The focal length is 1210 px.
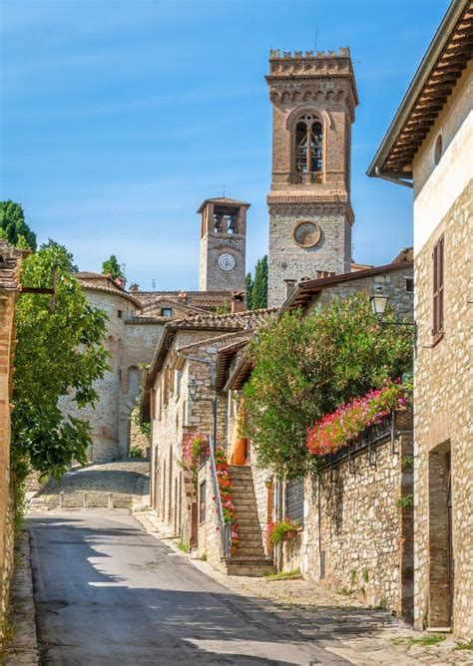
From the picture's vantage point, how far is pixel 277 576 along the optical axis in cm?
2461

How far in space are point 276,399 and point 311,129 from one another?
59.0m

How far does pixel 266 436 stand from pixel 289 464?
0.68m

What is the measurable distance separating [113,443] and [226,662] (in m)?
64.0

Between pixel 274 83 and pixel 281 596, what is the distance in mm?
62358

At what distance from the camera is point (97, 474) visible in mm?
60375

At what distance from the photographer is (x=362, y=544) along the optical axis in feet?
63.0

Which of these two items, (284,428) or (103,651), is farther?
(284,428)

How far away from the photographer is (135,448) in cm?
7512

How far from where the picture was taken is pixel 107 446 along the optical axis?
75.6 metres

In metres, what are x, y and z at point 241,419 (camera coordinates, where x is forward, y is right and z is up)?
(31.23, 0.14, -2.23)

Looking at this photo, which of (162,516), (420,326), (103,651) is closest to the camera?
(103,651)

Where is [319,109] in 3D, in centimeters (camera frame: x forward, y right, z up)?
(7881, 542, 1458)

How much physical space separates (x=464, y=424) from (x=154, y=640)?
4653mm

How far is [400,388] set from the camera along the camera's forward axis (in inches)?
725

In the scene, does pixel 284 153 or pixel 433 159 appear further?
pixel 284 153

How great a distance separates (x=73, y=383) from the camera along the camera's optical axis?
2325cm

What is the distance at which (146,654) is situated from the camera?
1362 cm

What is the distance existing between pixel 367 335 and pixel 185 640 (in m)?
8.65

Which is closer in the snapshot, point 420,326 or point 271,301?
point 420,326

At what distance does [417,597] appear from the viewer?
52.0ft

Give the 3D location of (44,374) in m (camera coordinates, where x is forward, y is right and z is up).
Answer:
(22.67, -3.60, -0.78)

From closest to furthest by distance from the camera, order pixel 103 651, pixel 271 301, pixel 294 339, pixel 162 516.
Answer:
1. pixel 103 651
2. pixel 294 339
3. pixel 162 516
4. pixel 271 301
